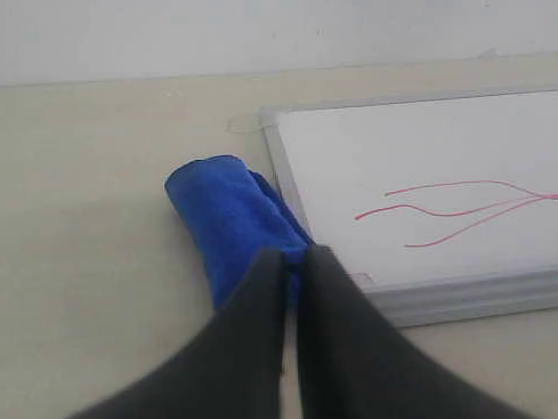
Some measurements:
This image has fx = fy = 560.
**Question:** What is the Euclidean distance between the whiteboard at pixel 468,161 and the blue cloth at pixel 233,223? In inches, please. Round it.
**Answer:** The distance of the whiteboard at pixel 468,161 from the blue cloth at pixel 233,223 is about 10 in.

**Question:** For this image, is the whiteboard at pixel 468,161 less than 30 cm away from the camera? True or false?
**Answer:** False.

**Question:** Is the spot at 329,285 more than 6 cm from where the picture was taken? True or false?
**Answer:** True.

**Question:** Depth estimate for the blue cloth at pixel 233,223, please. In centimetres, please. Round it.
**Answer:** In this image, the depth of the blue cloth at pixel 233,223 is roughly 38 cm.

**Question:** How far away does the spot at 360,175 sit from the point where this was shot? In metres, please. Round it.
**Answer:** Seen from the camera, the spot at 360,175 lies at a depth of 0.49 m.

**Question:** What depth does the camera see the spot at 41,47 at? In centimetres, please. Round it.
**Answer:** Seen from the camera, the spot at 41,47 lies at a depth of 64 cm.

